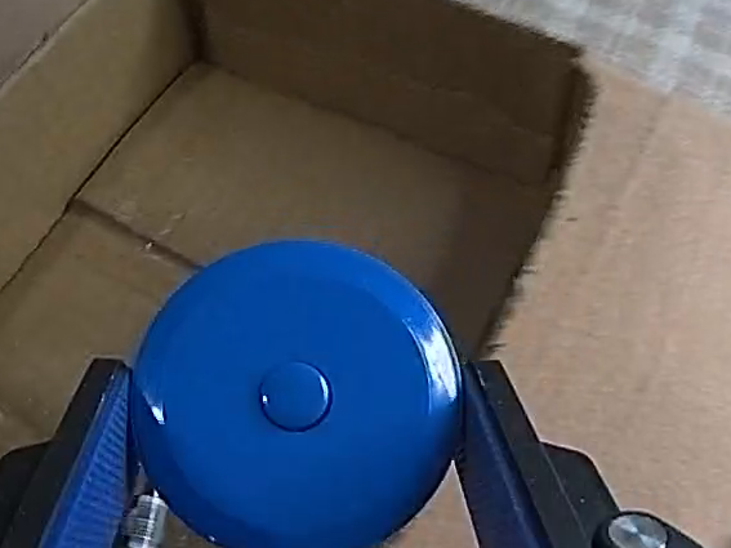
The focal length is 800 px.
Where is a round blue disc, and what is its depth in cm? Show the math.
Position in the image: (292, 382)
Edges: (132, 402), (458, 402)
Size in pixels = 458 - 132 = 326 px
Physical size: about 4.8 cm
Depth = focal length * physical size / size in pixels = 800 * 4.8 / 326 = 11.8 cm
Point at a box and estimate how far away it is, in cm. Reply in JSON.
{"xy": [221, 102], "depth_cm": 30.5}
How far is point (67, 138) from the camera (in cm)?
27.6
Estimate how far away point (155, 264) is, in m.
0.268
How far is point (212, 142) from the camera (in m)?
0.295
